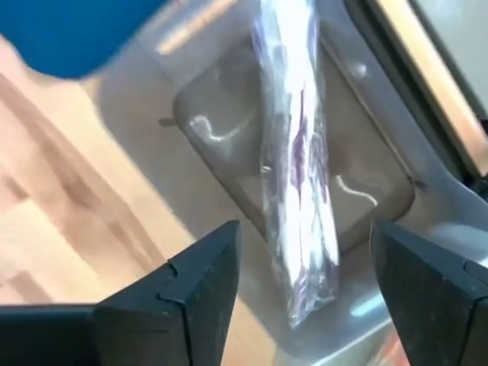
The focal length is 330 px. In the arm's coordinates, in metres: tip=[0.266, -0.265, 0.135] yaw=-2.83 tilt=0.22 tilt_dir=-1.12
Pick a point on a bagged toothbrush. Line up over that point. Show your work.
Bagged toothbrush: pixel (299, 174)
Going straight down, the gripper lands at: (304, 190)
Offset right in the picture ≈ -0.003 m
Offset up in the picture ≈ 0.009 m
Picture right, in the arm's axes = (cos(yaw), sin(yaw)) = (cos(-2.83), sin(-2.83)) = (-0.952, -0.307)
Picture up, in the arm's axes = (-sin(yaw), cos(yaw)) = (0.307, -0.952)
Move = offset right * picture right + offset up * picture up = -0.003 * (-0.952, -0.307) + 0.009 * (0.307, -0.952) = (0.006, -0.008) m
New position = tip + move = (0.266, -0.265) + (0.006, -0.008) = (0.272, -0.273) m
Length of the move = sqrt(0.006^2 + (-0.008)^2) = 0.010 m
Lined up already (within 0.02 m)? 0.010 < 0.02, so yes
